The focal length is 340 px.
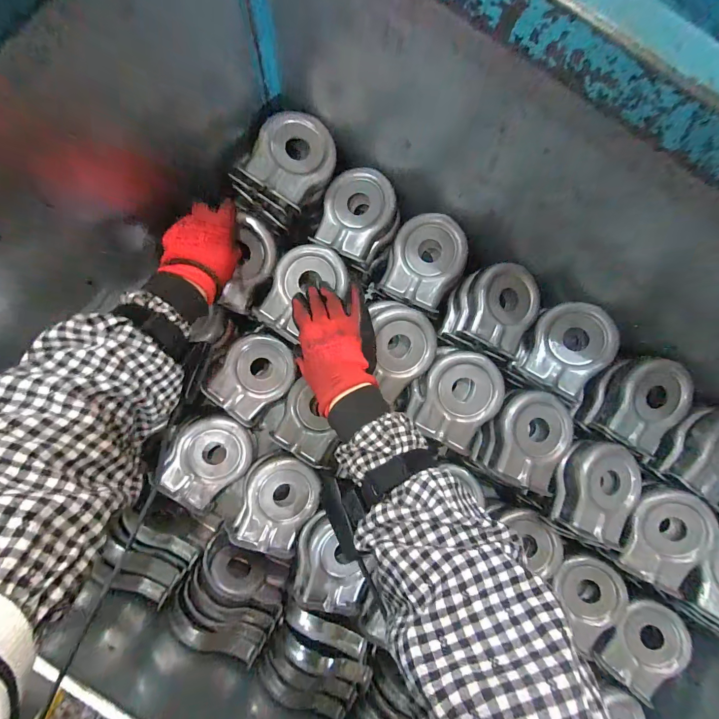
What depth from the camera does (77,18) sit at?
230 mm

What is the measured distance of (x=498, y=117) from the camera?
0.308 metres

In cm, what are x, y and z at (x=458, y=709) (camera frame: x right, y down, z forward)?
(5.0, 17.8, 17.2)

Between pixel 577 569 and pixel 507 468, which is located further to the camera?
pixel 577 569

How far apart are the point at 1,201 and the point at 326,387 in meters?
0.295

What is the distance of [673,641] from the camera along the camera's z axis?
46.8 cm

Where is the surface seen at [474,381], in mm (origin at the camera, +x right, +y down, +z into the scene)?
(150, 29, 440)

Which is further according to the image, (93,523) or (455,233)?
(455,233)

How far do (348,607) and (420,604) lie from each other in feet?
0.918

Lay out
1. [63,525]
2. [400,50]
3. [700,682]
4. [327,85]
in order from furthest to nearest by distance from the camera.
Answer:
[700,682] → [327,85] → [400,50] → [63,525]

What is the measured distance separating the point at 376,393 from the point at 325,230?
245mm

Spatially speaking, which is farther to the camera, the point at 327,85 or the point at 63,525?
the point at 327,85

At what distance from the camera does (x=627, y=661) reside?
1.519 ft

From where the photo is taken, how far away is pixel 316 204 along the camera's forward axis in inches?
20.37

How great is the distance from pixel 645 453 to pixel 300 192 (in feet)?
1.865

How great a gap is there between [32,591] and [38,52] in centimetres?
32.8

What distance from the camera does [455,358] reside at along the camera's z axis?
0.434 metres

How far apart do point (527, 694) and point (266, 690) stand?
0.383 meters

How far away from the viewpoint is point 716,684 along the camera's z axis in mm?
448

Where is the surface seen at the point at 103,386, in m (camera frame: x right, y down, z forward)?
(-0.188, 0.019, 0.247)

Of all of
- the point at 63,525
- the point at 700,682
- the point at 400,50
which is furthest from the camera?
the point at 700,682

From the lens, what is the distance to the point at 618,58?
0.204m

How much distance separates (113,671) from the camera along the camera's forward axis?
36.9cm
